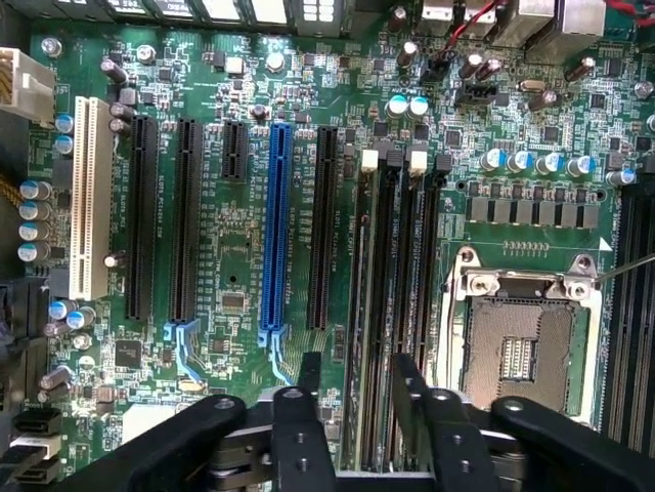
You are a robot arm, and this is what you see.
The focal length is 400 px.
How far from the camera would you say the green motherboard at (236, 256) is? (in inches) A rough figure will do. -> 7 inches.
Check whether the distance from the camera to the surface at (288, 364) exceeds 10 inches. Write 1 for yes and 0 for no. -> 0
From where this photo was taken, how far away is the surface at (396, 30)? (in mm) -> 179 millimetres.
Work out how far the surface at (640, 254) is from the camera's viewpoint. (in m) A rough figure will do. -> 0.19 metres.
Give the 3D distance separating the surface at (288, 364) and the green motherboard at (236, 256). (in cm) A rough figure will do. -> 6 centimetres.
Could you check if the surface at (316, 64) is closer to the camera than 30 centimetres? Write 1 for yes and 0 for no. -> 1
